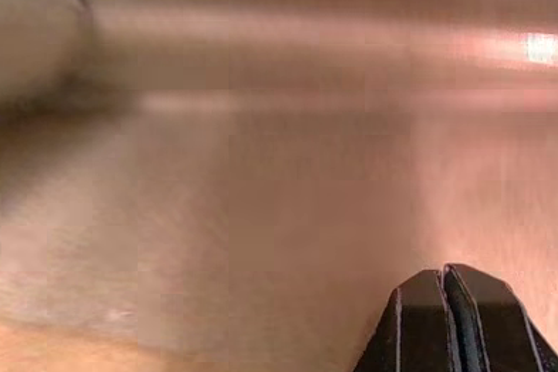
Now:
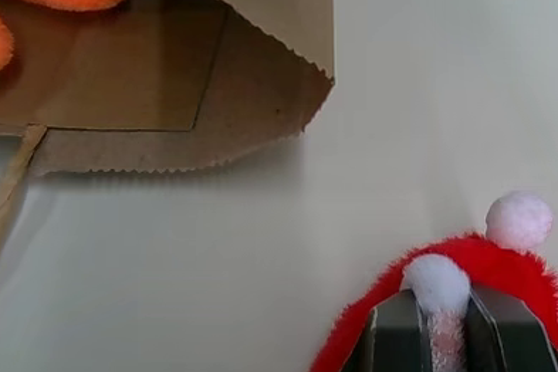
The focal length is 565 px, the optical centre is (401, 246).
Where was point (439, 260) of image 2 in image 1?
moved
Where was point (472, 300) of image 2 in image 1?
on the gripper
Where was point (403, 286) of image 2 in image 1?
on the gripper
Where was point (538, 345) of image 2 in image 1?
on the gripper
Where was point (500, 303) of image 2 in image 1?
on the gripper
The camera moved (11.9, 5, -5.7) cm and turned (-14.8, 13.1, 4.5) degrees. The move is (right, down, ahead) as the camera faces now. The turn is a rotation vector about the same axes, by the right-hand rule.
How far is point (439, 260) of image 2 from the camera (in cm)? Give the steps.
In image 1: it moved, so can't triangulate
Depth ≈ 9.1 cm
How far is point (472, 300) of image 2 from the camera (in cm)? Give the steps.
In image 1: it moves with the camera, so can't triangulate
Depth ≈ 8.5 cm
